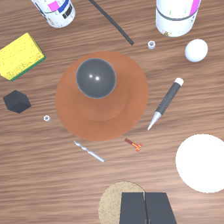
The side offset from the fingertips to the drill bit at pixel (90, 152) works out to 7.8 centimeters left.
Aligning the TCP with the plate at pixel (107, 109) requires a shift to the left.
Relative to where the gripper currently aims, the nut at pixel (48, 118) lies 16.3 centimeters left and 2.9 centimeters up.
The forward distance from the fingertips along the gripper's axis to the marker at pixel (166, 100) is 17.6 centimeters.
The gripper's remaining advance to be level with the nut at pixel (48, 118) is 20.0 centimeters.
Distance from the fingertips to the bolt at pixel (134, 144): 15.6 centimeters.
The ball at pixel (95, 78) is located 18.9 centimeters from the end effector's fingertips.
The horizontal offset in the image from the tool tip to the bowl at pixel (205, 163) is 10.9 centimeters right.
